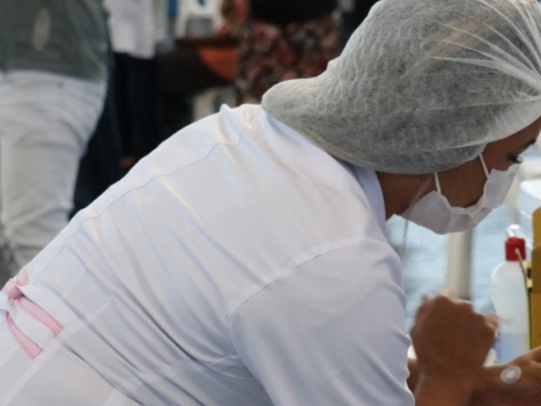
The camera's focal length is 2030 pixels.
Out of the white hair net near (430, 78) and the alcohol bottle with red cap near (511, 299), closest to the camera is the white hair net.
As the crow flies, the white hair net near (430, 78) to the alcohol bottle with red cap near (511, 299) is 0.506 metres.
